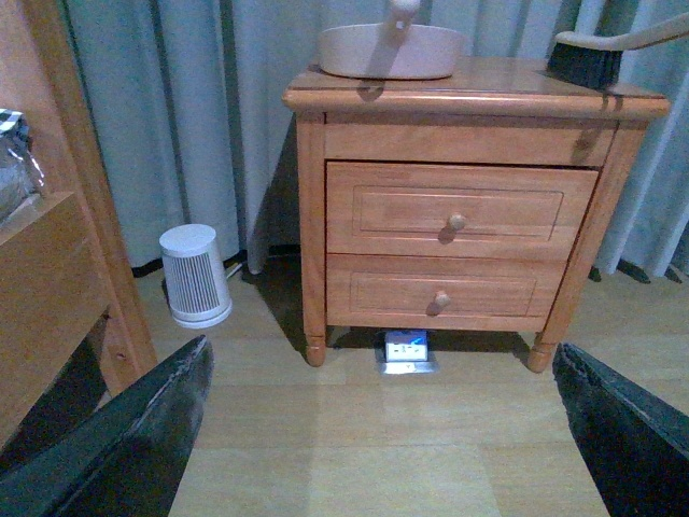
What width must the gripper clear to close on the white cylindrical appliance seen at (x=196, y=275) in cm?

Somewhere near 12.0 centimetres.

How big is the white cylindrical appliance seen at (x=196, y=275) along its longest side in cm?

Looks like 21.9 centimetres.

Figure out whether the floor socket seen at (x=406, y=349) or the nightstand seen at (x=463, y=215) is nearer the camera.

The nightstand is the nearer one.

